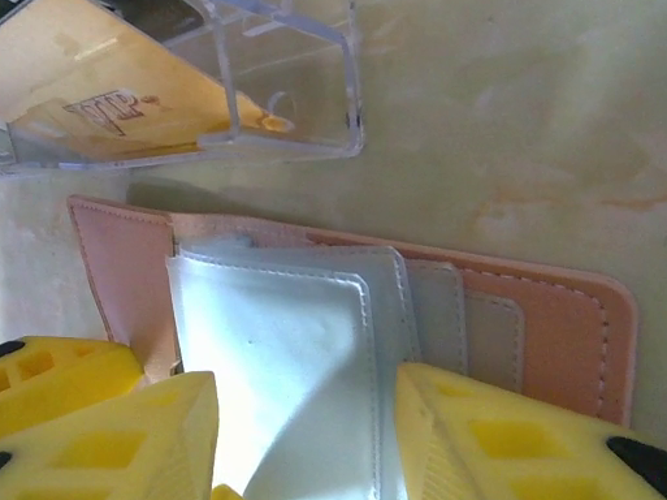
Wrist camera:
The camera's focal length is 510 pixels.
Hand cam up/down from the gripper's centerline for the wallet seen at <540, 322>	up
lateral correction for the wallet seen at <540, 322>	right
